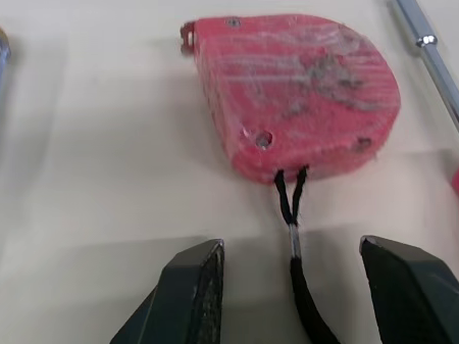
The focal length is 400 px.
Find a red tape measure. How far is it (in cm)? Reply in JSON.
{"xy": [297, 94], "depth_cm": 11.6}
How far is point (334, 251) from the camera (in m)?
0.111
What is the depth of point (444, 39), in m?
0.157
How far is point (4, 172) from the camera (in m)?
0.110
